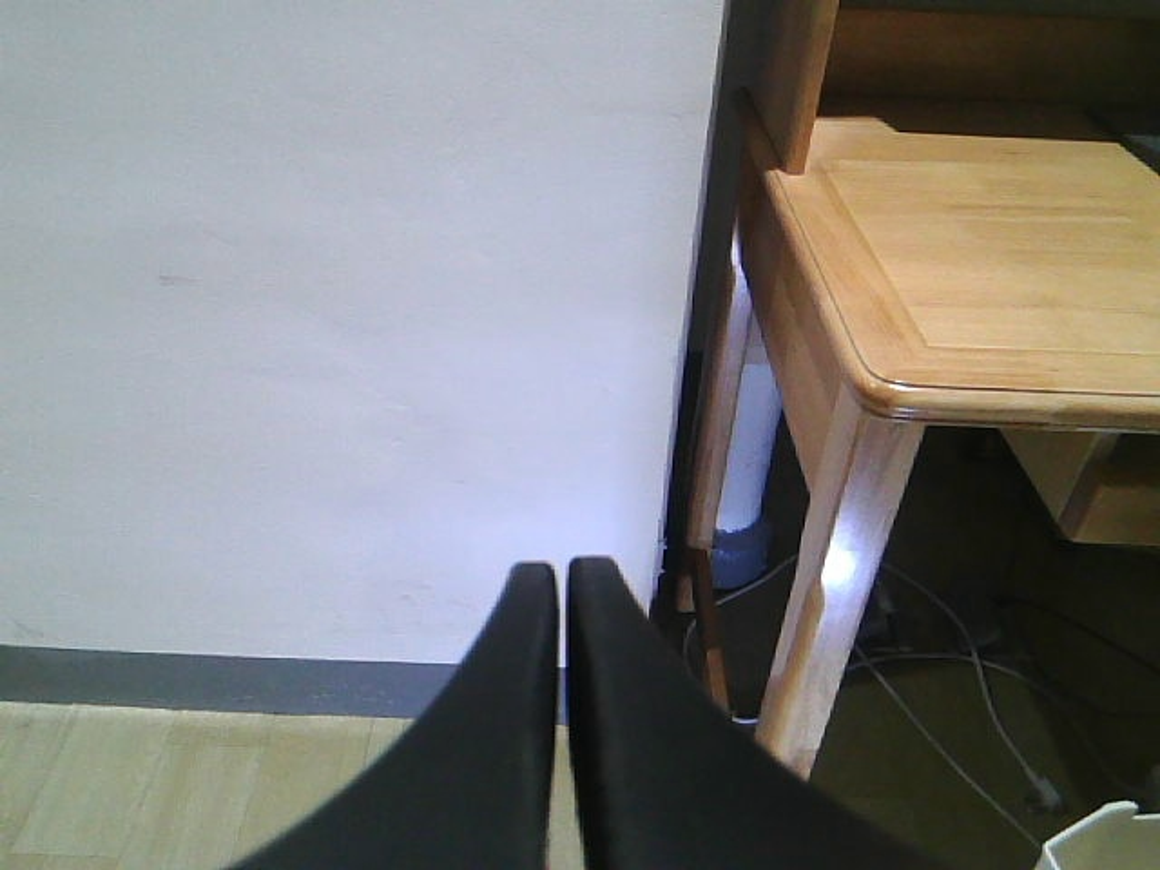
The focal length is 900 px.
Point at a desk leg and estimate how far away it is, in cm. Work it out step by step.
Location: (867, 454)
Opposite edges: (796, 574), (867, 597)
Apparent size = sqrt((867 - 796)**2 + (597 - 574)**2) = 75 px
True size ~ 4.8 cm
Depth = focal length * true size / apparent size = 900 * 4.8 / 75 = 57.6 cm
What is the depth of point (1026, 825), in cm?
107.7
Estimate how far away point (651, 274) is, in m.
0.78
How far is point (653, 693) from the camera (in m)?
0.08
